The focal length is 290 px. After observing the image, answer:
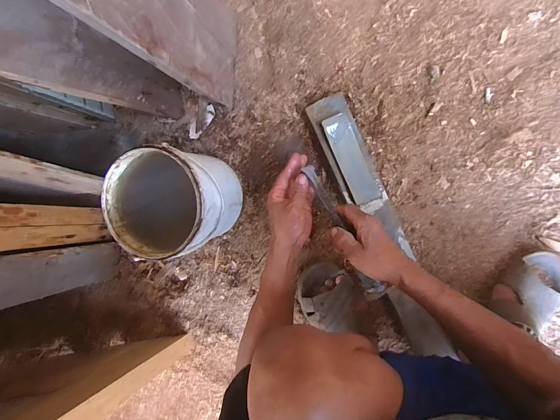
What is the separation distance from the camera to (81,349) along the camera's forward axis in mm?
670

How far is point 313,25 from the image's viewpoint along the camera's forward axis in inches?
23.05

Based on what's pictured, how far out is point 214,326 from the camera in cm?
64.9

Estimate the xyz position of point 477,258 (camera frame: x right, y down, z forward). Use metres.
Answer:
(0.400, 0.098, 0.595)

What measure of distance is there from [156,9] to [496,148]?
25.13 inches

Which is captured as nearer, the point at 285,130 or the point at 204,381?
the point at 285,130

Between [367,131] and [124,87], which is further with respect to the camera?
[367,131]

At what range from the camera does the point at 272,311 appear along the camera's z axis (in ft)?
1.560

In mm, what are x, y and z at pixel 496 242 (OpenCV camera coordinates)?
(431, 65, 582)

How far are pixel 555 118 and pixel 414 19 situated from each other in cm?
32.8

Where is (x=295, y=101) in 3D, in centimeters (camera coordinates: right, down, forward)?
(3.2, -22.1, 59.5)

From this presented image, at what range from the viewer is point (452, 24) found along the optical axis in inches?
22.23

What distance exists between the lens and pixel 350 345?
32.8cm

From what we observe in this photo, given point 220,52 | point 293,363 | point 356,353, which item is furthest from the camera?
point 220,52

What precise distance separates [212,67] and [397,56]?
359 mm

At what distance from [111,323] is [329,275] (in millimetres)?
504

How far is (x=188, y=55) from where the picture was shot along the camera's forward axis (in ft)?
1.571

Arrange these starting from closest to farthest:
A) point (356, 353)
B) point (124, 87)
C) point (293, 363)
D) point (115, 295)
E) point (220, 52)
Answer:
point (293, 363) < point (356, 353) < point (124, 87) < point (220, 52) < point (115, 295)

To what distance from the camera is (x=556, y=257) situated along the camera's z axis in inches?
21.77

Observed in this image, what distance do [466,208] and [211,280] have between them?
55.1 cm

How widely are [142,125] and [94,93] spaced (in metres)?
0.187

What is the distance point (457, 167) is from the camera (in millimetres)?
582

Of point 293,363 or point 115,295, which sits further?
point 115,295
